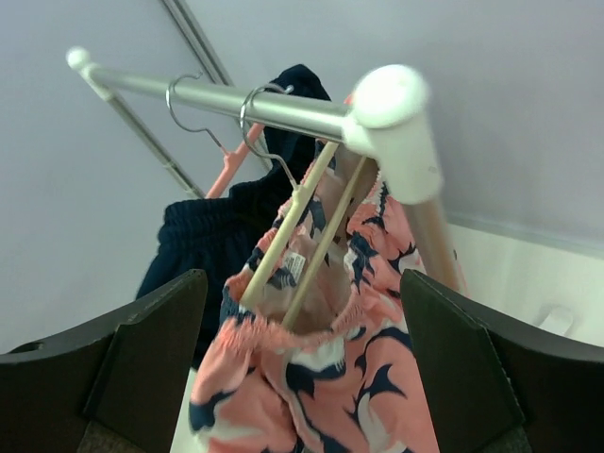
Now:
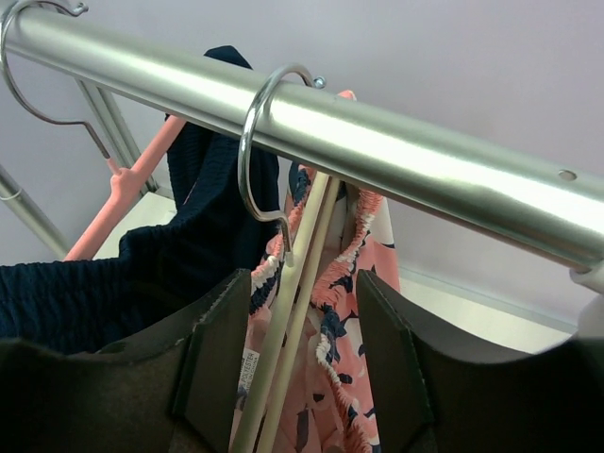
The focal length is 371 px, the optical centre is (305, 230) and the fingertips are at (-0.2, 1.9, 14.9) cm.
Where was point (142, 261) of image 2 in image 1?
[243, 203]
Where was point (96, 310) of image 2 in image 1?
[220, 225]
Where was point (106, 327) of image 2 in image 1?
[226, 239]
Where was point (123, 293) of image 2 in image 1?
[232, 219]
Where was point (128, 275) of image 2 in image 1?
[236, 210]
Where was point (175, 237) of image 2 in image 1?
[260, 188]
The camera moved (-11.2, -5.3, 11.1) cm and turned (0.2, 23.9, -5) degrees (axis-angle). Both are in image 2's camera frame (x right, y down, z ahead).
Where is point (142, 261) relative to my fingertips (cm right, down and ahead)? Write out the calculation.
Same point in image 1: (243, 203)
Lens distortion: small
Without the rotation = (243, 203) rotated by (-0.2, -23.9, 5) degrees = (64, 186)
Shift in x = 64 - 142 = -78 px
Pixels from centre = 64 - 305 = -241 px
Depth = (focal length × move right - pixels from centre × move ahead) / shift = (371 × (-11.2) - (-241) × 11.1) / (-78) = (-4155.2 - (-2675.1)) / (-78) = -1480.1 / (-78) = 19.0 cm
Right of the camera ≈ -8.5 cm
Down from the camera ≈ 1.6 cm
Offset = (right, down, depth) - fingertips = (-8.5, 1.6, 19.0) - (-0.2, 1.9, 14.9) = (-8.3, -0.3, 4.1) cm
Between the fingers? no
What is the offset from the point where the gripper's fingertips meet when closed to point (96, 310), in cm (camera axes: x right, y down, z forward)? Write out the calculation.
Same point in image 1: (220, 225)
Lens distortion: small
Without the rotation = (220, 225) rotated by (-0.2, -23.9, 5) degrees = (29, 209)
Shift in y = 209 - 310 = -101 px
Pixels from centre = 209 - 230 = -21 px
Depth = (focal length × move down - pixels from centre × move ahead) / shift = (371 × (-5.3) - (-21) × 11.1) / (-101) = (-1966.3 - (-233.1)) / (-101) = -1733.2 / (-101) = 17.2 cm
Right of the camera = (x - centre x) × depth / focal length = (96 - 305) × 17.2 / 371 = -9.7 cm
Down from the camera = (y - centre y) × depth / focal length = (310 - 230) × 17.2 / 371 = 3.7 cm
Offset = (right, down, depth) - fingertips = (-9.7, 3.7, 17.2) - (-0.2, 1.9, 14.9) = (-9.5, 1.8, 2.3) cm
Between the fingers? no
